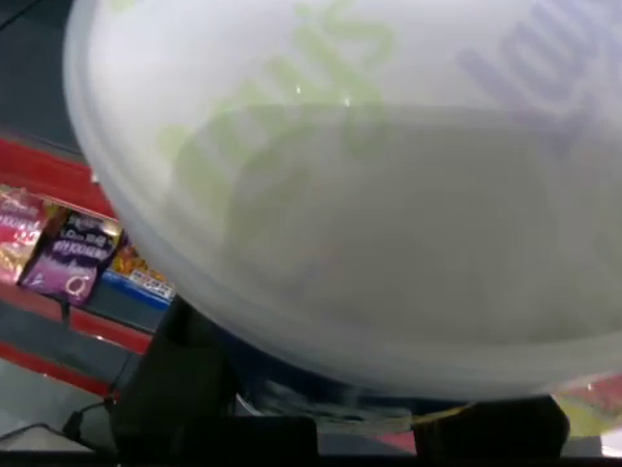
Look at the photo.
[request] Which is the more distant of pixel (53, 38) and pixel (0, 173)?
[reply] pixel (53, 38)
[request] What's the as-the-crow-flies distance from pixel (53, 38) to pixel (0, 173)? Answer in cm. Just the number.
[reply] 15.7
[request] camera to pixel (22, 417) longer than camera to pixel (1, 39)?
[reply] Yes.
[request] Could you estimate how far pixel (87, 302) is from the camera? Answer in cm. Just the number.
[reply] 66.2
[request] Report the point-to-point distance between pixel (87, 302) and pixel (22, 417). Answer in cm. Just the number.
[reply] 56.5
[request] Range to pixel (61, 378)? Answer in cm. Just the number.
[reply] 97.4
